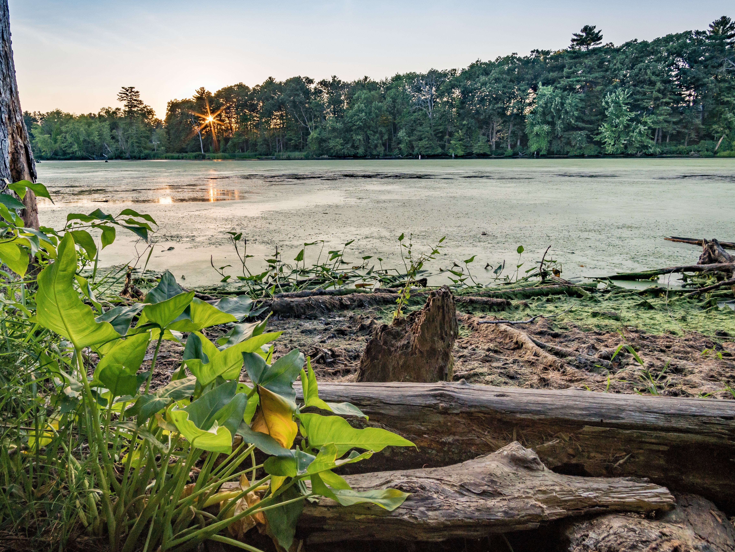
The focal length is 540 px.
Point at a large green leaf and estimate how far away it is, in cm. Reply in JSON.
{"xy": [68, 302], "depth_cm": 92.7}
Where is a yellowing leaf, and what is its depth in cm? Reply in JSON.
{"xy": [275, 418], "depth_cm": 104.5}
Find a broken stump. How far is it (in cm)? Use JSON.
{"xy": [414, 345], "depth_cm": 195.9}
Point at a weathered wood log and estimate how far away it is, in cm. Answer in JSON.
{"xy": [474, 501], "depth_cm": 123.3}
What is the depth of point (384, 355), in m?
2.001
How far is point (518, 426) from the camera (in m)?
1.513
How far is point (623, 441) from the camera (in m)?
1.447
